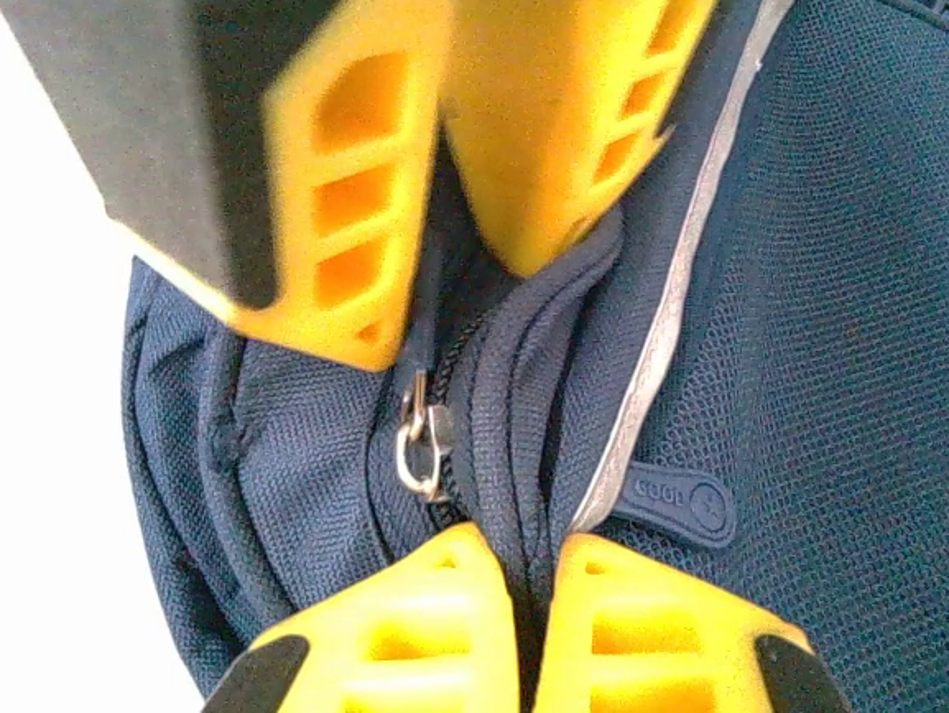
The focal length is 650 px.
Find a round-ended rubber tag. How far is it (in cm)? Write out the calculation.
Pixel: (678, 499)
Opposite edges: (667, 533), (690, 472)
Size in pixels = sqrt((690 - 667)**2 + (533 - 472)**2) = 65 px
Real size ~ 1.2 cm
Distance from the camera = focal length * real size / size in pixels = 650 * 1.2 / 65 = 12.0 cm
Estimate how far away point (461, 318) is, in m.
0.11
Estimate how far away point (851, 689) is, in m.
0.11
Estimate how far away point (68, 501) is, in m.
0.17
